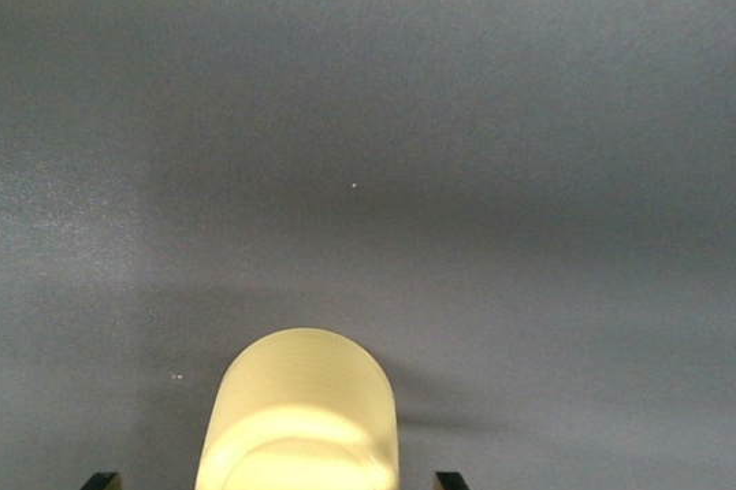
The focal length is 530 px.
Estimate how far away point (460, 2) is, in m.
0.206
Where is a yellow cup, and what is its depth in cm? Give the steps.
Location: (296, 486)
Endpoints: (200, 464), (397, 464)
Apparent size = 397 - 200 = 197 px
Physical size: about 5.5 cm
Depth = focal length * physical size / apparent size = 530 * 5.5 / 197 = 14.8 cm
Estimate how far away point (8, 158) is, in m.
0.217
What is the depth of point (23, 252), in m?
0.221
